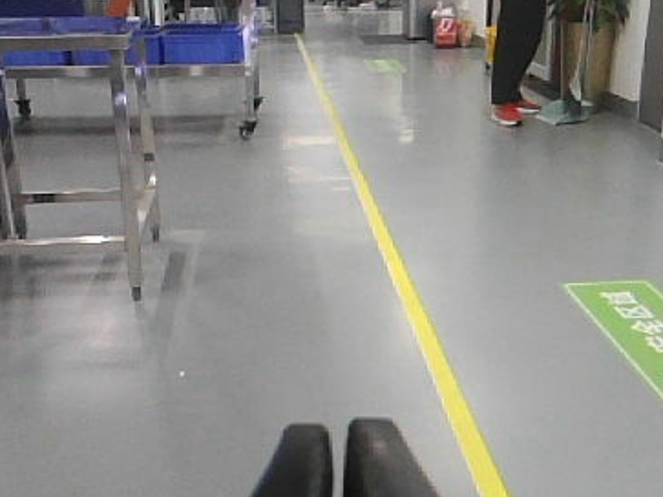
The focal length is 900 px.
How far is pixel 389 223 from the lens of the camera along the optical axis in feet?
10.893

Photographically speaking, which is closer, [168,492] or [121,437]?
[168,492]

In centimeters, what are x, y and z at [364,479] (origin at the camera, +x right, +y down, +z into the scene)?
(0.4, 2.5, 9.8)

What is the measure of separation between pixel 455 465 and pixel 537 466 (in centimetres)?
16.3

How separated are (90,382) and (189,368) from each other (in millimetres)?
234

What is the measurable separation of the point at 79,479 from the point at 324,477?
1.791 m

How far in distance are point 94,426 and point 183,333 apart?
493mm

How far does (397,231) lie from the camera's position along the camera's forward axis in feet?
10.578

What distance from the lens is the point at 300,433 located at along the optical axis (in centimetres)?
10.8

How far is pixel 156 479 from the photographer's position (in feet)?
5.785

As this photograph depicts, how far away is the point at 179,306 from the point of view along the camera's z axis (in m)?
2.595

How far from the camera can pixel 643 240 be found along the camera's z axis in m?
3.121

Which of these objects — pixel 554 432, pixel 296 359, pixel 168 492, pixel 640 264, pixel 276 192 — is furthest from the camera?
pixel 276 192

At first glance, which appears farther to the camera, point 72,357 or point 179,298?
point 179,298

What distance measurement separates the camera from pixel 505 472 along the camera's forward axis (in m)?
1.775

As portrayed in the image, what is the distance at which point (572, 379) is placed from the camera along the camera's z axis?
2145 mm

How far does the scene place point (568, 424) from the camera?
194.6 centimetres

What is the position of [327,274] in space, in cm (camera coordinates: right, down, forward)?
(-0.9, 8.4, 282.8)

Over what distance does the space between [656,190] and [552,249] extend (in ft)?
3.040

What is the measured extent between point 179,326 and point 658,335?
50.64 inches

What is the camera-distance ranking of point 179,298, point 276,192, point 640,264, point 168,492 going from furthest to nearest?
point 276,192 > point 640,264 > point 179,298 > point 168,492

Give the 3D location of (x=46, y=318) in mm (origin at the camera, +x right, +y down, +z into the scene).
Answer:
(-791, 196, 2524)

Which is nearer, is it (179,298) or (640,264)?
(179,298)
